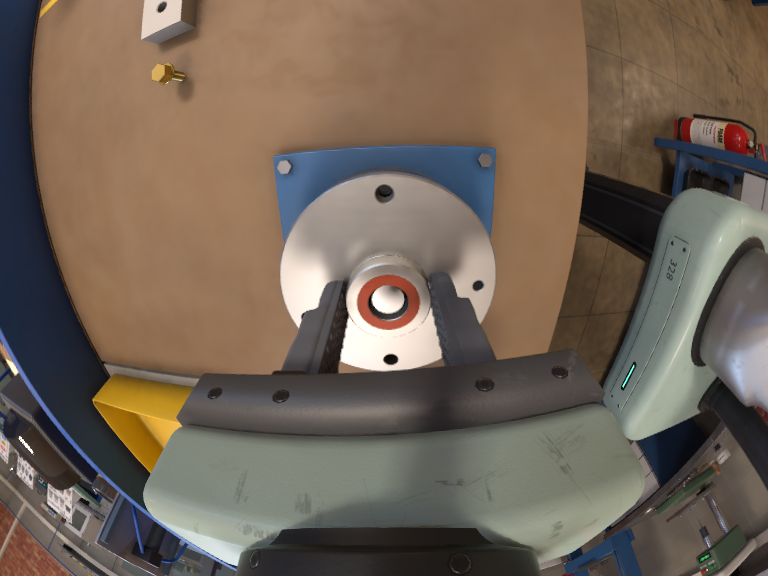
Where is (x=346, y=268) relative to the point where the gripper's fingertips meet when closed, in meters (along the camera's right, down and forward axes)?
(-0.022, -0.013, -0.002)

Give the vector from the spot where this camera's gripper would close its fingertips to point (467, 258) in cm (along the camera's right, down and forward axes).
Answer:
(4.2, -1.8, -0.5)

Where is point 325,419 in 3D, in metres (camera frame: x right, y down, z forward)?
(-0.013, 0.030, 0.063)

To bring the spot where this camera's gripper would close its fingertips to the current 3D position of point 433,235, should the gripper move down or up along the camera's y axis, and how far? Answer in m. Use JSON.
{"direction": "up", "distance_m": 0.029}

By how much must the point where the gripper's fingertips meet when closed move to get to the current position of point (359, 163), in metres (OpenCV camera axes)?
(-0.018, -0.084, 0.025)

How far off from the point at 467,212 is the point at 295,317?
0.11m

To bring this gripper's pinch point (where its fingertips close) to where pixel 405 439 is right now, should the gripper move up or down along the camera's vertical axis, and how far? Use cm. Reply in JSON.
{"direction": "down", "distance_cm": 2.8}

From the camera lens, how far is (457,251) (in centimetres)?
15.7

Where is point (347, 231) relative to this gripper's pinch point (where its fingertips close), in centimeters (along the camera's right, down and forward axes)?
(-2.1, -3.1, -1.1)

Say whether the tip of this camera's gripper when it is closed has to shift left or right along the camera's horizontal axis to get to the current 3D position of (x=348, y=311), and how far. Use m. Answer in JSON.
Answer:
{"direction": "left", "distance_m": 0.021}

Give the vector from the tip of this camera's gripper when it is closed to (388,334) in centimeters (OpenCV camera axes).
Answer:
(0.0, 2.2, -0.1)

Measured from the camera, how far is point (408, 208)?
14.7 centimetres

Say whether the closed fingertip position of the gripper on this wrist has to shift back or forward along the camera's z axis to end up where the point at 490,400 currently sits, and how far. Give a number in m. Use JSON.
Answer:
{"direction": "back", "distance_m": 0.101}

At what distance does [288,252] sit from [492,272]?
0.11 m

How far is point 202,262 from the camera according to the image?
0.760 ft

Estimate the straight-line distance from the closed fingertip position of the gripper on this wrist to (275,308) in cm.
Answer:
13.1

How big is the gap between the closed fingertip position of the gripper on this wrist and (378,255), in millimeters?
22

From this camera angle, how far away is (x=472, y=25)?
0.487 ft

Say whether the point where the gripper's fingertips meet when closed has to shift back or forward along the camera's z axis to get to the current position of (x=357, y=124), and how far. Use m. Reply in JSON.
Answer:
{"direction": "forward", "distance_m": 0.021}

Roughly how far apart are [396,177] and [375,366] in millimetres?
118
